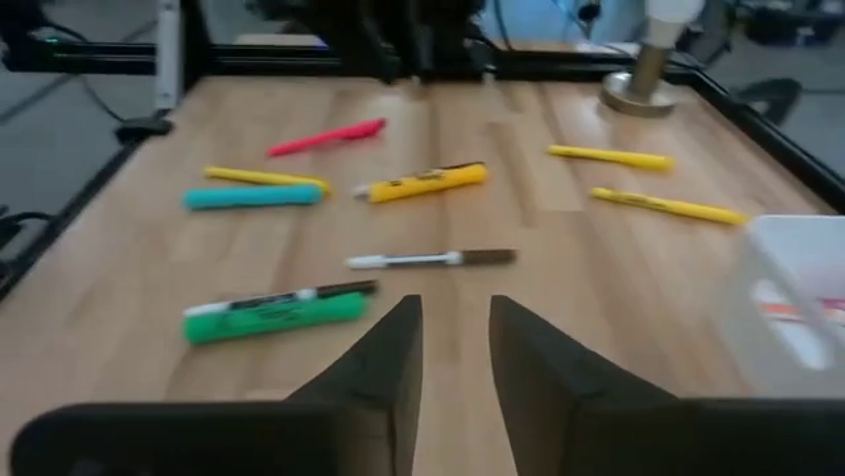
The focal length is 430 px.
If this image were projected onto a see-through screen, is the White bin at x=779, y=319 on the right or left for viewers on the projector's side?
Right
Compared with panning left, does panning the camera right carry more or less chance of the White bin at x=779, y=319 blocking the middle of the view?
More
